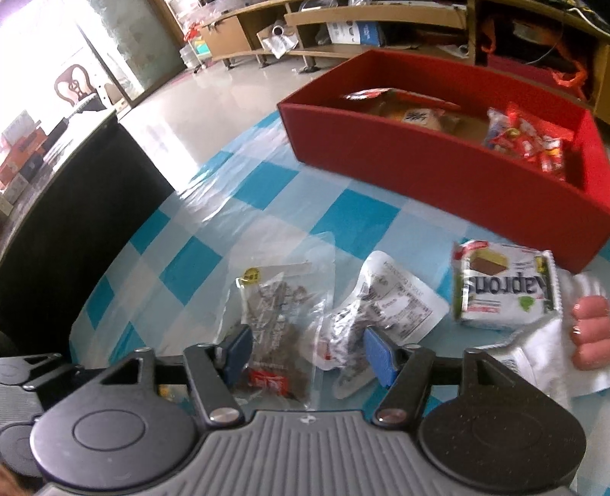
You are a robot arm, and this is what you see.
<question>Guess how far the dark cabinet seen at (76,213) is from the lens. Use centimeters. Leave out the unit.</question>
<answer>26.5</answer>
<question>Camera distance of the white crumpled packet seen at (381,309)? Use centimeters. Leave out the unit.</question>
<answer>16.5</answer>
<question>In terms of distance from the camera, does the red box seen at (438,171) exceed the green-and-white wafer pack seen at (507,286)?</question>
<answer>Yes.</answer>
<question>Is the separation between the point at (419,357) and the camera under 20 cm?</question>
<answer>Yes.</answer>
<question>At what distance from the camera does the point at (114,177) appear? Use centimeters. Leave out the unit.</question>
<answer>29.3</answer>
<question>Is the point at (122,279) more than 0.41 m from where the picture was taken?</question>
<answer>No.</answer>
